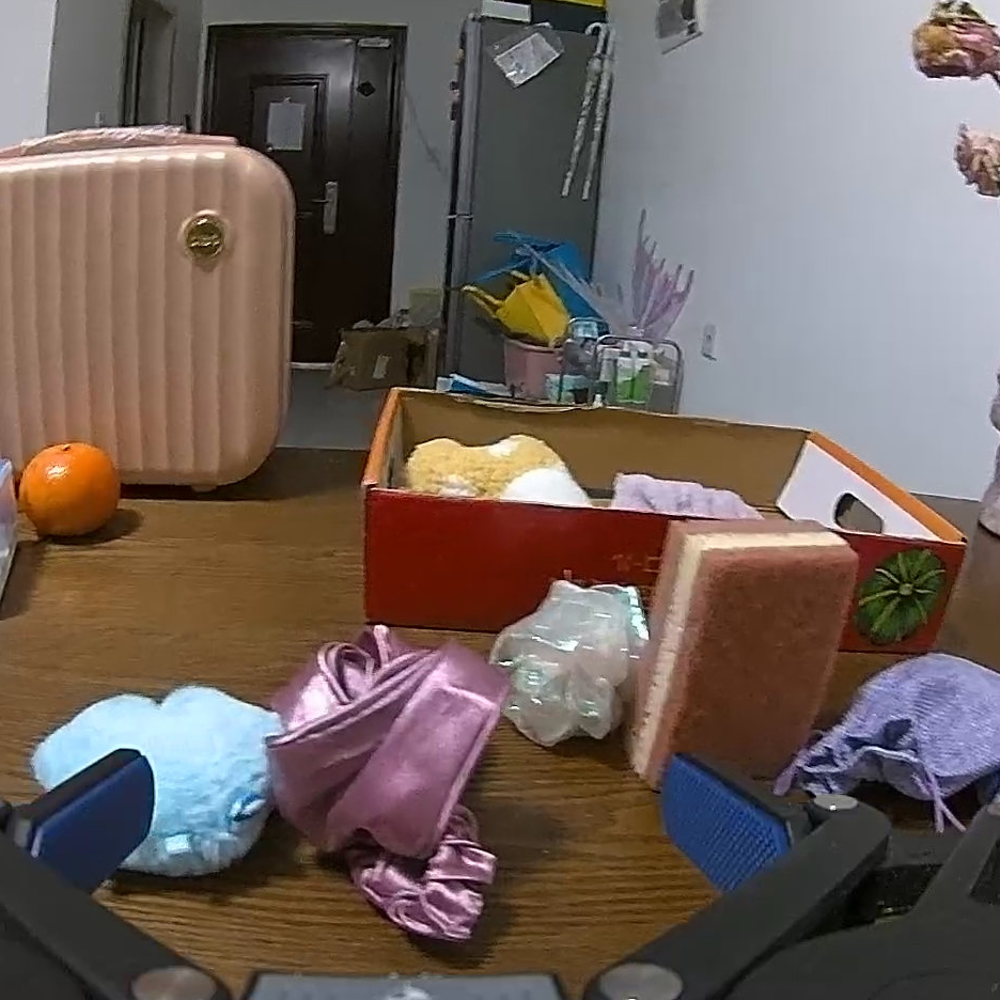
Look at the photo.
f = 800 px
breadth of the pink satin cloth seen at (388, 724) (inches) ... 2.2
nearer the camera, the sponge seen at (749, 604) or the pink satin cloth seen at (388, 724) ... pink satin cloth
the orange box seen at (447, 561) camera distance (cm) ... 37.5
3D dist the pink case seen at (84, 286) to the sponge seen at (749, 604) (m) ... 0.433
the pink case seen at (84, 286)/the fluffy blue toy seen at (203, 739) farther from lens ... pink case
